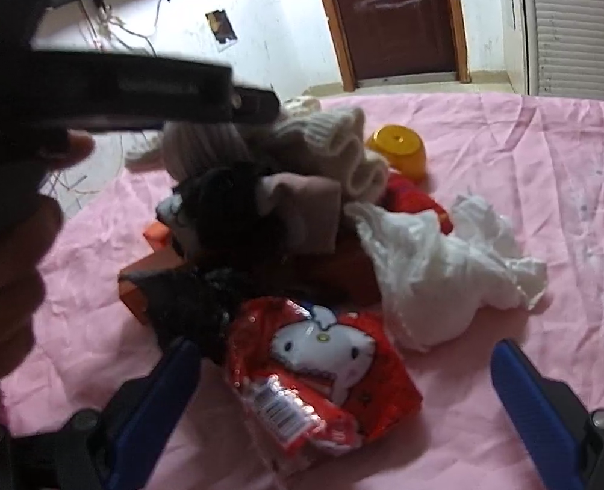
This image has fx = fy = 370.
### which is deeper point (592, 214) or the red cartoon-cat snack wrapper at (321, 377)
point (592, 214)

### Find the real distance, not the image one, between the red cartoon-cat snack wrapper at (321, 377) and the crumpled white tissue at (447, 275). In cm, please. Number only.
5.6

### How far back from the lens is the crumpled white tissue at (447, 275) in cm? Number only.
12.2

